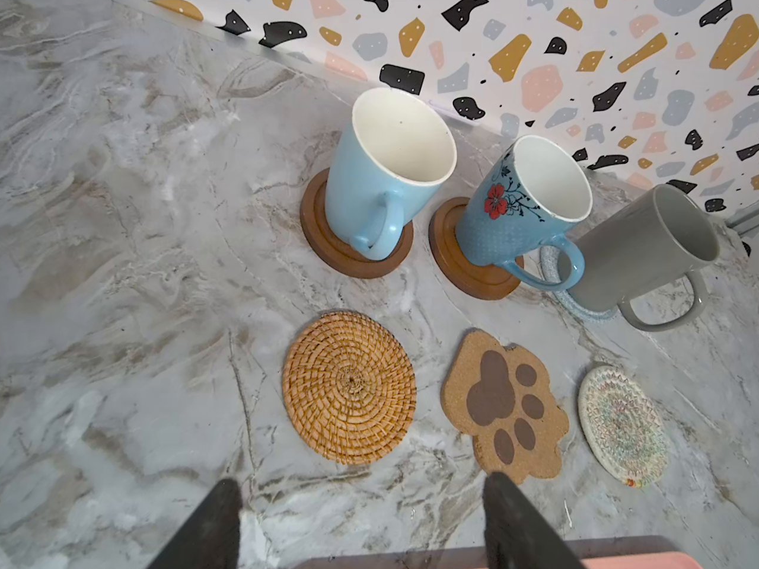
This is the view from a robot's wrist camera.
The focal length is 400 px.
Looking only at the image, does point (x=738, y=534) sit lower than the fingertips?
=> Yes.
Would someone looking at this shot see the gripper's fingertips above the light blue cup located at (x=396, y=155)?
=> No.
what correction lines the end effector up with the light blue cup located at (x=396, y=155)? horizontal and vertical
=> Right 2.9cm; up 1.9cm.
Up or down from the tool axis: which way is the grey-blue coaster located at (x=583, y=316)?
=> Down.
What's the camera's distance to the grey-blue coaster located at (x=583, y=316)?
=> 42.9cm.
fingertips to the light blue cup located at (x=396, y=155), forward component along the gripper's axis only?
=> 26.6cm.
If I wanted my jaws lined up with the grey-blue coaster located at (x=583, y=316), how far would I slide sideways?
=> Right 23.9cm.
